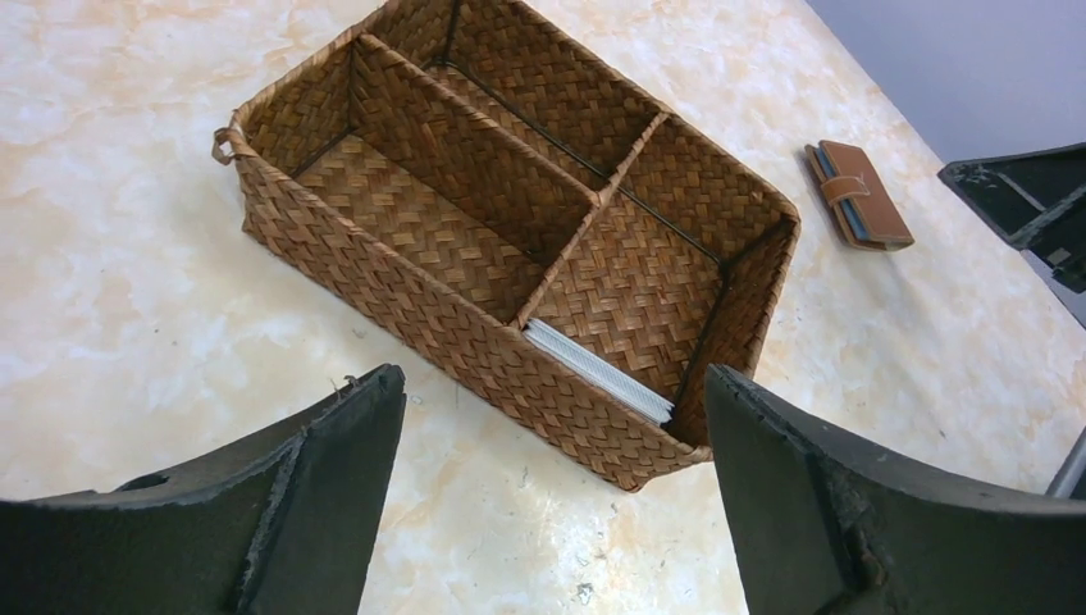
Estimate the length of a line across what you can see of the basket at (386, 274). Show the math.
Actual size ≈ 26.0 cm
Edge pixels: (304, 62), (750, 373)
Size in pixels = √((750 − 304)² + (373 − 62)²) = 544 px
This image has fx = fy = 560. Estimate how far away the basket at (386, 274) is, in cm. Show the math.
Depth = focal length × actual size / size in pixels = 560 × 26.0 / 544 = 26.8 cm
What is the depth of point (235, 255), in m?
0.284
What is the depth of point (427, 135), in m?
0.307
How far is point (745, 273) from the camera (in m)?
0.370
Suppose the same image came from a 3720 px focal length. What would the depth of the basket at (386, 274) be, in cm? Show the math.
Depth = focal length × actual size / size in pixels = 3720 × 26.0 / 544 = 177.8 cm
